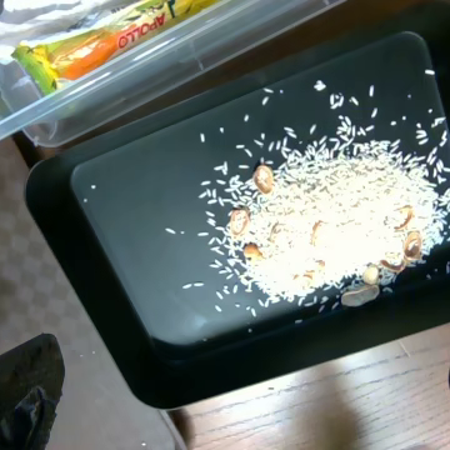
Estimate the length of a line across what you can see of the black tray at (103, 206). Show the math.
Real span: about 19.4 cm
Edge pixels: (236, 80), (347, 353)
Span in pixels = sqrt((347 - 236)^2 + (353 - 80)^2) = 295 px
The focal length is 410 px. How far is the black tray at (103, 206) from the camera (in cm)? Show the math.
Distance = focal length * real span / span in pixels = 410 * 19.4 / 295 = 27.0 cm
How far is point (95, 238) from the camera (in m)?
0.288
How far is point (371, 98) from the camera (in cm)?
25.6
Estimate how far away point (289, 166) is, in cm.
26.9
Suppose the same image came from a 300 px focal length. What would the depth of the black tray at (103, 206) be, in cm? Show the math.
Distance = focal length * real span / span in pixels = 300 * 19.4 / 295 = 19.7 cm
